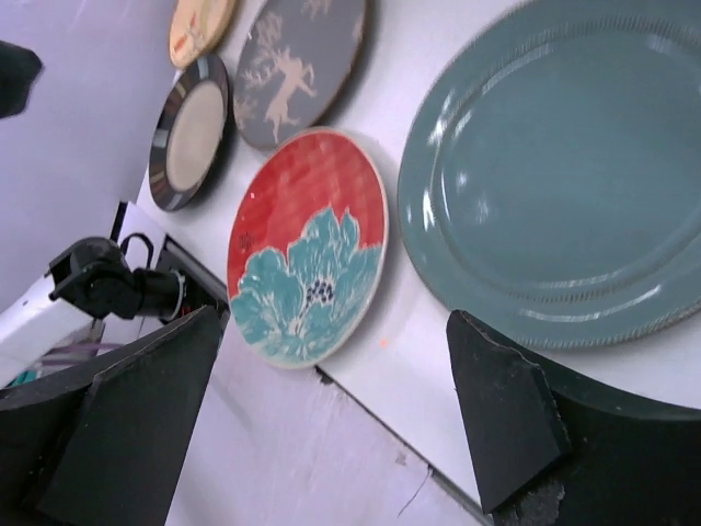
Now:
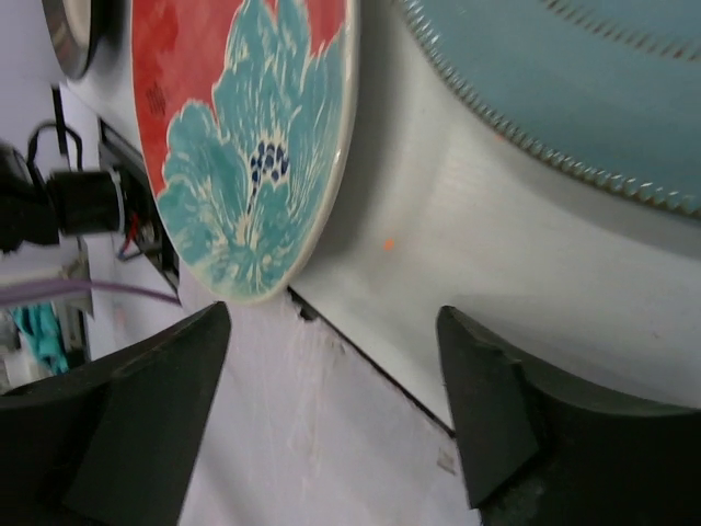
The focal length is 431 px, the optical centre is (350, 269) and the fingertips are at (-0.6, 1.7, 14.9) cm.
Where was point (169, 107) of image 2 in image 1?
[252, 247]
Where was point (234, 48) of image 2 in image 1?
[310, 230]
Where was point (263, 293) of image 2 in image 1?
[309, 361]
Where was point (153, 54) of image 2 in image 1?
[251, 217]
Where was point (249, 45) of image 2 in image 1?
[320, 231]
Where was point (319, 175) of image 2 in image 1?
[355, 304]
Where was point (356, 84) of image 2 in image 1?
[382, 269]
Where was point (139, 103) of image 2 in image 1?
[232, 241]
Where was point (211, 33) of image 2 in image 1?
[295, 218]
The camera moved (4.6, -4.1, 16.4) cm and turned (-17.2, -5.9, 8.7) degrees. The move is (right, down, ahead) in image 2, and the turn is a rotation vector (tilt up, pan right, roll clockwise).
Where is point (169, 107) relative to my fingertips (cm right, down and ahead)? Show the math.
In image 1: (252, 247)
Lens distortion: small
With the camera's turn undone = (252, 247) rotated by (17.2, 5.9, -8.7) degrees = (281, 126)
Shift in x = 281 − 169 = 112 px
Pixels from centre = 281 − 350 = -69 px
Depth = (focal length × move right − pixels from centre × move ahead) ÷ shift = (431 × 4.6 − (-69) × 16.4) ÷ 112 = (1982.6 − (-1131.6)) ÷ 112 = 3114.2 ÷ 112 = 27.8 cm
Right of the camera ≈ -11.9 cm
Down from the camera ≈ -10.6 cm
From the fingertips = (right, down, depth) − fingertips = (-11.9, -10.6, 27.8) − (-0.6, 1.7, 14.9) = (-11.3, -12.3, 12.9) cm
Is that point where the fingertips would close? no
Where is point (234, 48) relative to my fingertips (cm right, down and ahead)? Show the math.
In image 1: (310, 230)
Lens distortion: small
With the camera's turn undone = (310, 230) rotated by (17.2, 5.9, -8.7) degrees = (337, 96)
Shift in x = 337 − 234 = 103 px
Pixels from centre = 337 − 350 = -13 px
Depth = (focal length × move right − pixels from centre × move ahead) ÷ shift = (431 × 4.6 − (-13) × 16.4) ÷ 103 = (1982.6 − (-213.2)) ÷ 103 = 2195.8 ÷ 103 = 21.3 cm
Right of the camera ≈ -5.8 cm
Down from the camera ≈ -11.1 cm
From the fingertips = (right, down, depth) − fingertips = (-5.8, -11.1, 21.3) − (-0.6, 1.7, 14.9) = (-5.2, -12.8, 6.4) cm
Is that point where the fingertips would close? no
